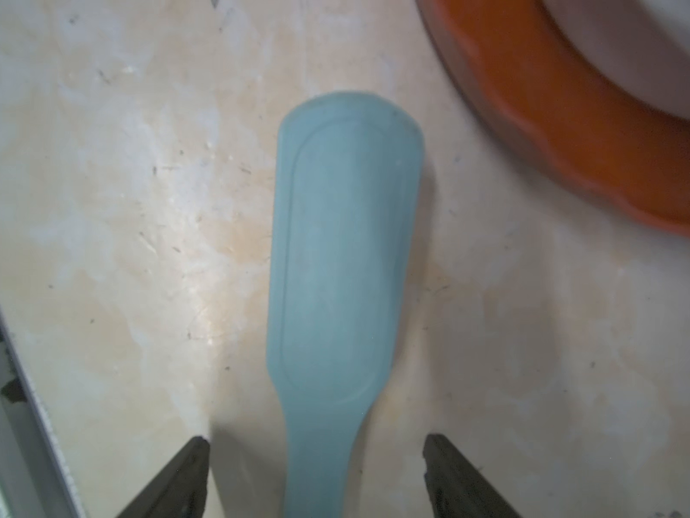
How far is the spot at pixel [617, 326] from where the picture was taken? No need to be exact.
11 centimeters
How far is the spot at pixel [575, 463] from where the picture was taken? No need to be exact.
11 centimeters
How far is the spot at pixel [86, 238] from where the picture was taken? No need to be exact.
9 centimeters
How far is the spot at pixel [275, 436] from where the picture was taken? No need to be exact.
9 centimeters
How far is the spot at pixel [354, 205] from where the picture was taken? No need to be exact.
7 centimeters
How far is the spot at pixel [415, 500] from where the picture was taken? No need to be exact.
10 centimeters
